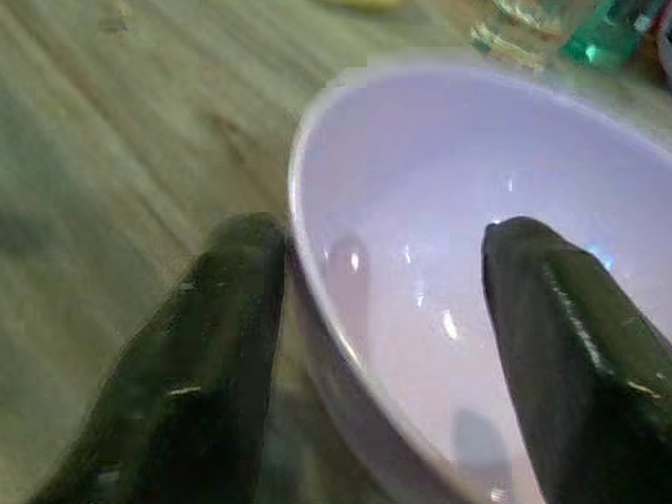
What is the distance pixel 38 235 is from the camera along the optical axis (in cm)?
15.0

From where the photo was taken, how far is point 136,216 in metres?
0.164

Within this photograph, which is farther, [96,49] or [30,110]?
[96,49]

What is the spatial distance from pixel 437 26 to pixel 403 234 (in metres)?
0.246

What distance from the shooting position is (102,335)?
0.135 meters

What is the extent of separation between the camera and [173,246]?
16.0 centimetres

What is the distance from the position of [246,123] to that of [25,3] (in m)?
0.115

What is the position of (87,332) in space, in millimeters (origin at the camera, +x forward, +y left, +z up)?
(135, 62, -20)

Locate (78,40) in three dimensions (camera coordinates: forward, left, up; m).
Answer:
(0.220, 0.108, 0.089)

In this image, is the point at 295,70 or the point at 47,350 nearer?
the point at 47,350

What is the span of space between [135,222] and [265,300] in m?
0.100

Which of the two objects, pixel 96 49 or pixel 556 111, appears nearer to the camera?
pixel 556 111

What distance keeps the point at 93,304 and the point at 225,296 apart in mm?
85

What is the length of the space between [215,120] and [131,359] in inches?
6.30

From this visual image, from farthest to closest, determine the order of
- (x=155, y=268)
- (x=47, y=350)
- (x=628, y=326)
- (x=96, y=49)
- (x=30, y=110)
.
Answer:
1. (x=96, y=49)
2. (x=30, y=110)
3. (x=155, y=268)
4. (x=47, y=350)
5. (x=628, y=326)

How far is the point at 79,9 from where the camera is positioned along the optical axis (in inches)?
9.37

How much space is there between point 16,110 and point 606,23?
0.348 meters

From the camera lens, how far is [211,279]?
0.241 ft

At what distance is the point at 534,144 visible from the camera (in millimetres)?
165

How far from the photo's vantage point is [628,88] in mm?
386

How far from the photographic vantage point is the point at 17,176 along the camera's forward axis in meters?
0.162

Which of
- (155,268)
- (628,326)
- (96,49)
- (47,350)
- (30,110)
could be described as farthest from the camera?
(96,49)

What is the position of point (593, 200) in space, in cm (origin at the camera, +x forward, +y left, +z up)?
(16.8, -8.6, 1.7)
